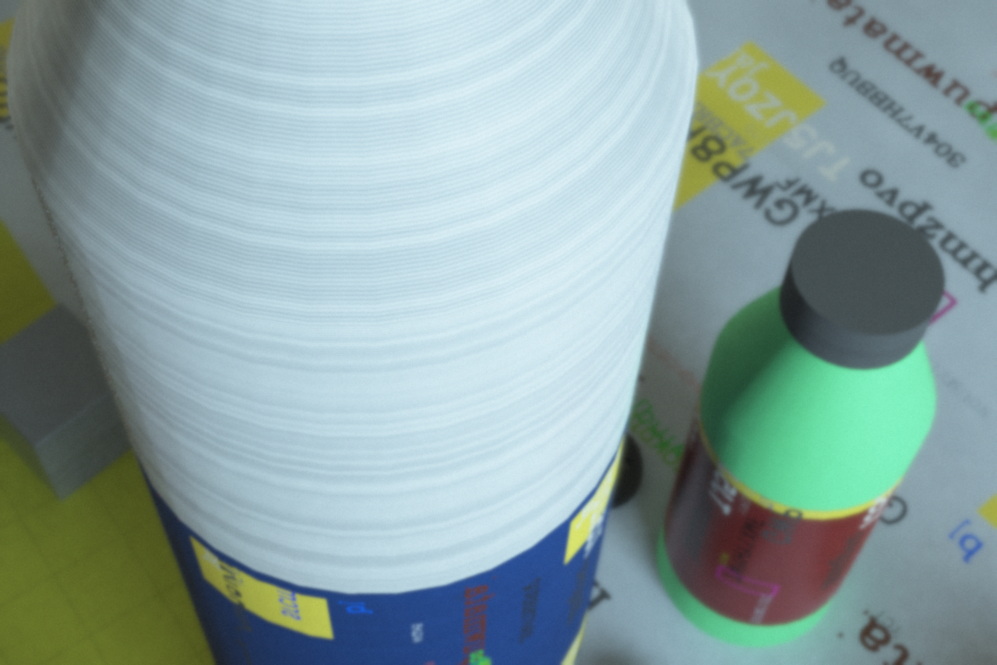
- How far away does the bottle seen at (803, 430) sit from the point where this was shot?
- 307 mm
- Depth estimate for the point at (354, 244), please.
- 163 mm
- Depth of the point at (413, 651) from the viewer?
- 256 mm
